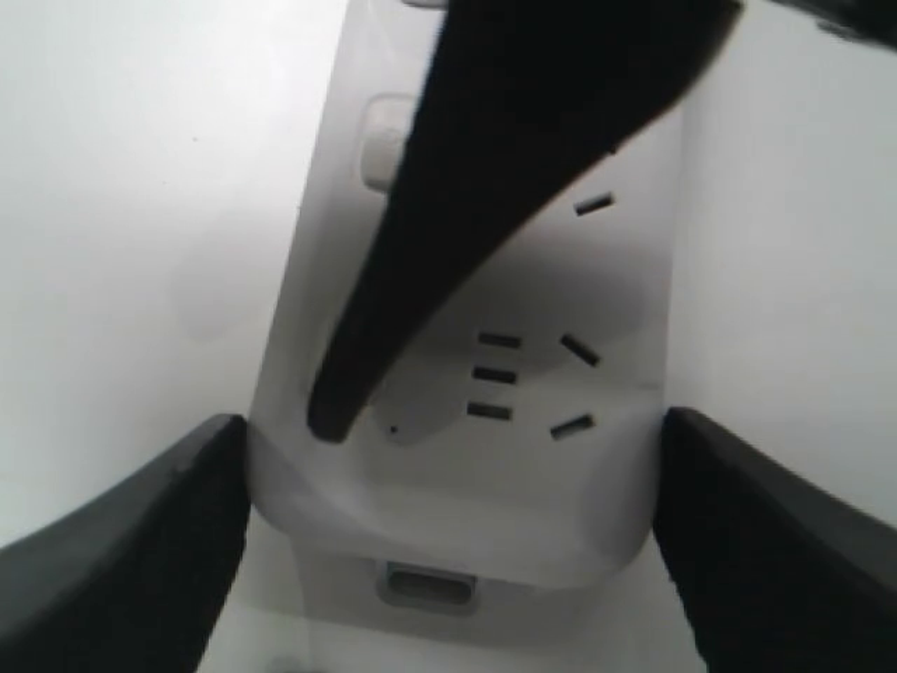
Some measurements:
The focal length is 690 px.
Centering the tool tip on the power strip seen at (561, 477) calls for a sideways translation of 0.017 meters to the right.
